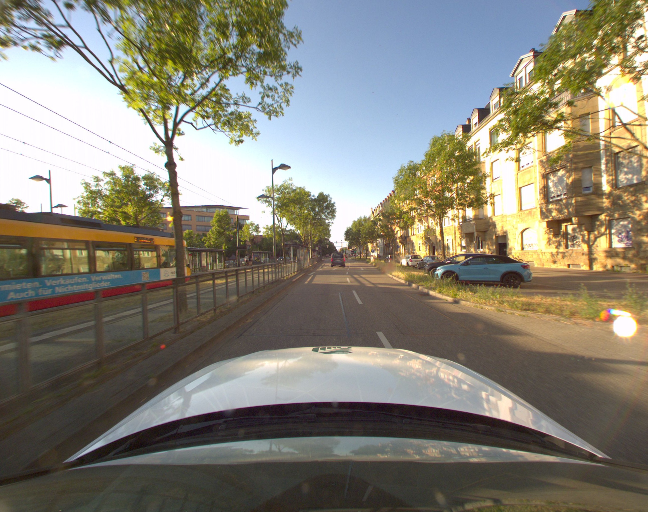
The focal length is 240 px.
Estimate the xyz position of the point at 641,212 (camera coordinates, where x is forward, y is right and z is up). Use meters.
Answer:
(13.29, 17.18, 2.26)

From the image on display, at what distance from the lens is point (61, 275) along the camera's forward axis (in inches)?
325

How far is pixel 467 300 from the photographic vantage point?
7.35 metres

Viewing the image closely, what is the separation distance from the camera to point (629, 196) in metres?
13.8

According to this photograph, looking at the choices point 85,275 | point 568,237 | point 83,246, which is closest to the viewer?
point 85,275

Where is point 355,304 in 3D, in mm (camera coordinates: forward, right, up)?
(7514, 849, -1515)

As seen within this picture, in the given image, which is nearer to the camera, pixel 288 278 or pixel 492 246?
pixel 288 278

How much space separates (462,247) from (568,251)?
14341 mm

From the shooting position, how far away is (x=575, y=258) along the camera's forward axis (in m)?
17.0

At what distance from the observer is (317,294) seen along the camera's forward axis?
946 centimetres

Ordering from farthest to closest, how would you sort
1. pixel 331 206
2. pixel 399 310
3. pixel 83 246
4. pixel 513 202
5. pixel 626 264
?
pixel 331 206, pixel 513 202, pixel 626 264, pixel 83 246, pixel 399 310

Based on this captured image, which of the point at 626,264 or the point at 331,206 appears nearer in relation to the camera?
the point at 626,264

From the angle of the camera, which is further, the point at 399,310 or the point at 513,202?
the point at 513,202

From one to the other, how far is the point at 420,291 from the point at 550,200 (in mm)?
15284

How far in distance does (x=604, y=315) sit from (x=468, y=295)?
2862 mm

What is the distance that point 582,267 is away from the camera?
16683 millimetres

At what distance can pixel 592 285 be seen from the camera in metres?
11.1

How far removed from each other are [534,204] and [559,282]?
450 inches

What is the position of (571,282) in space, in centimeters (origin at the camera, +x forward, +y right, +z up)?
(1219, 1220, -137)

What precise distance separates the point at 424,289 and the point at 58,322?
11893mm

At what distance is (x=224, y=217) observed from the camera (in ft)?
106

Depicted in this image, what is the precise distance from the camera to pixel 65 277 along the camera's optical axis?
8347mm

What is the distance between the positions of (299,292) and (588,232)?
1966 cm
